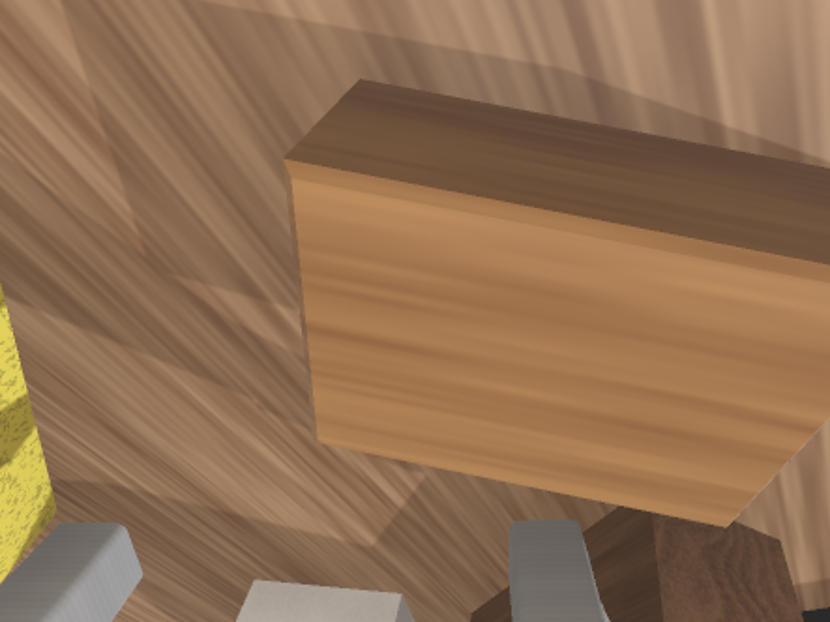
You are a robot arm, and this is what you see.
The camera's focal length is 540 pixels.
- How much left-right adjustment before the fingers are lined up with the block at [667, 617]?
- right 53 mm
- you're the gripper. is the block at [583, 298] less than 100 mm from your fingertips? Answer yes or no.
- yes
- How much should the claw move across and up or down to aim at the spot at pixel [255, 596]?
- left 33 mm and down 53 mm
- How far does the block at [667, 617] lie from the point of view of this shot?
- 77 mm
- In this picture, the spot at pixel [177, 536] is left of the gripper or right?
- left
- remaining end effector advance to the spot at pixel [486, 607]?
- 28 mm
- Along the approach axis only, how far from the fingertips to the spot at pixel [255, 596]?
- 36 mm
